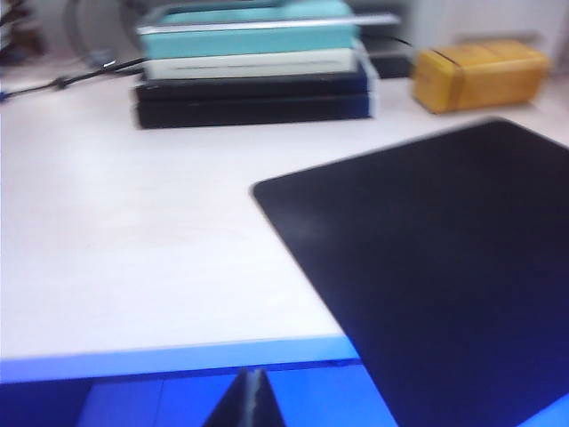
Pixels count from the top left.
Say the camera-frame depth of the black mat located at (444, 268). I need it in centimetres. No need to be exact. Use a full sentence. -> Seen from the camera, the black mat located at (444, 268) lies at a depth of 29 centimetres.
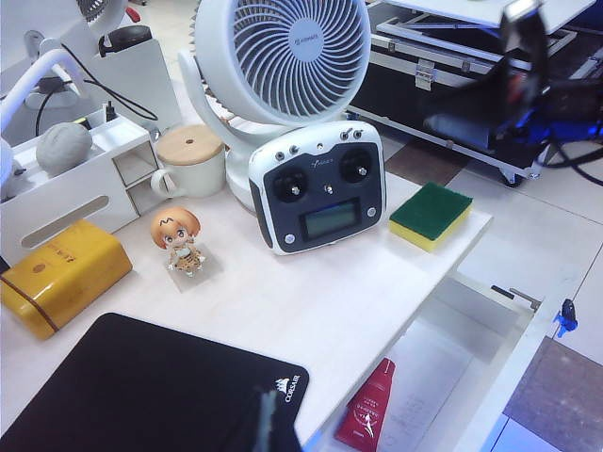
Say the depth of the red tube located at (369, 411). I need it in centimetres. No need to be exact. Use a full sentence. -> Seen from the camera, the red tube located at (369, 411) lies at a depth of 56 centimetres.
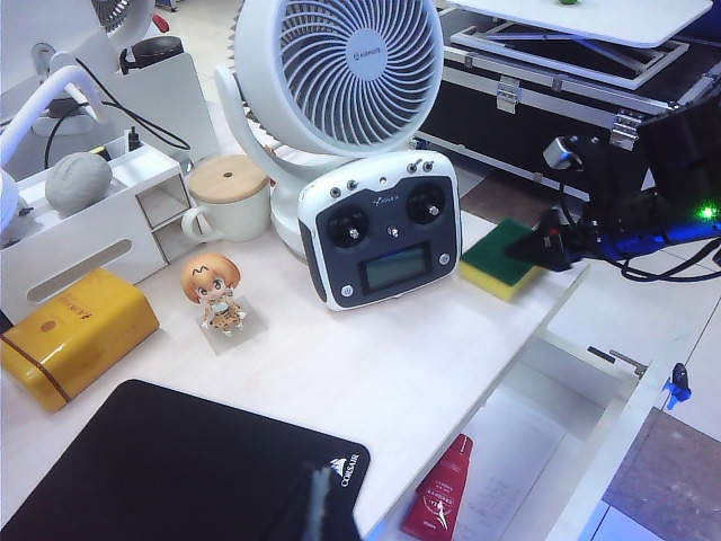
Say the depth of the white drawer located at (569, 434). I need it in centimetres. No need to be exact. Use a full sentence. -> Seen from the camera, the white drawer located at (569, 434) lies at a depth of 62 centimetres.
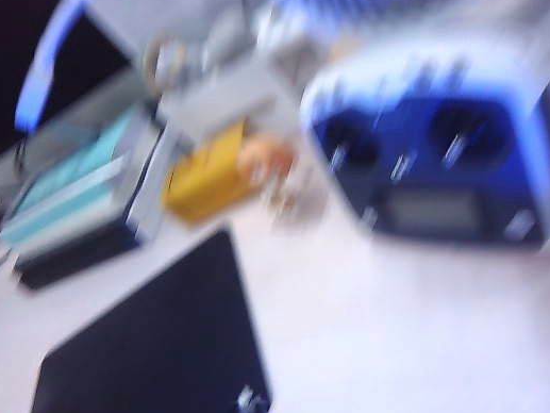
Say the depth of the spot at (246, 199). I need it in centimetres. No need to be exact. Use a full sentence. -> Seen from the camera, the spot at (246, 199) lies at a depth of 61 centimetres.
